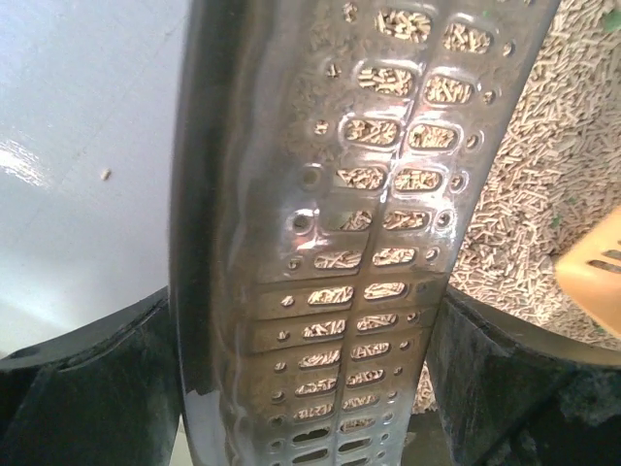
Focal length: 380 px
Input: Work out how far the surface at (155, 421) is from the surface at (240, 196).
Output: approx. 71 mm
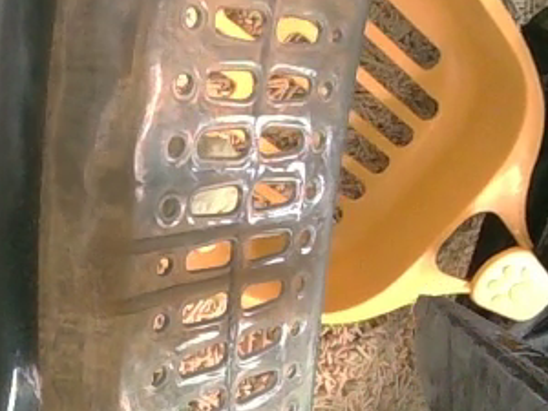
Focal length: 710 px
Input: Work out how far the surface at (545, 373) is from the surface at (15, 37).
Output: approx. 83 mm
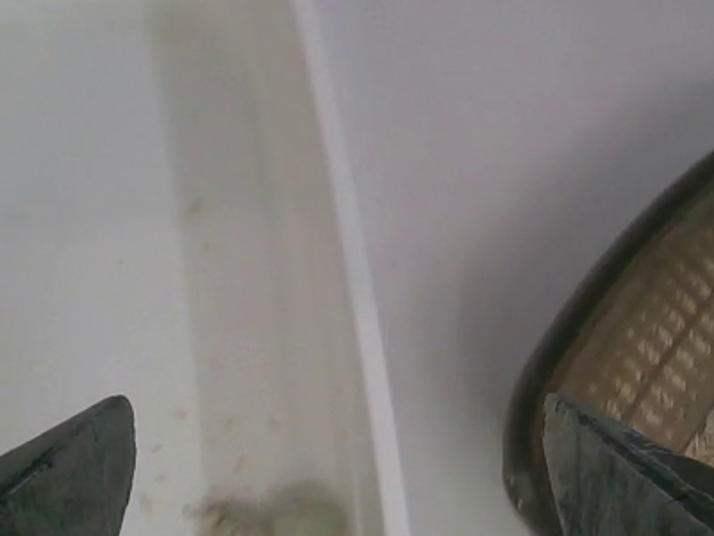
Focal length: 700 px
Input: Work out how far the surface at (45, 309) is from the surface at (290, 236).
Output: approx. 133 mm
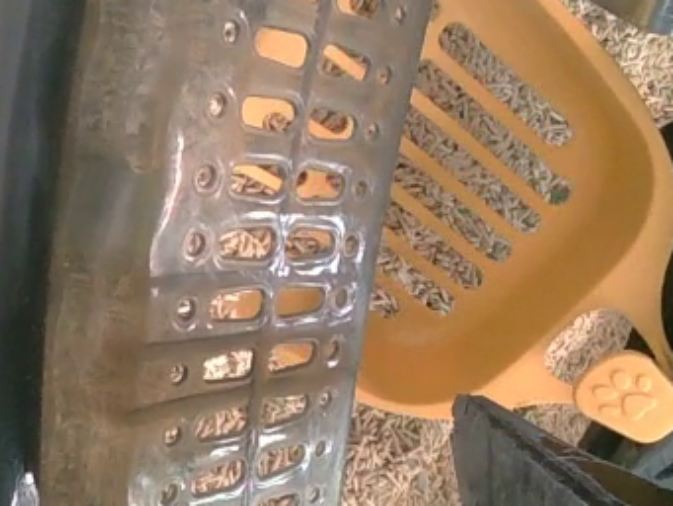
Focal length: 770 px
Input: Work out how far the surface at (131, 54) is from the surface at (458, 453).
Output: approx. 100 mm
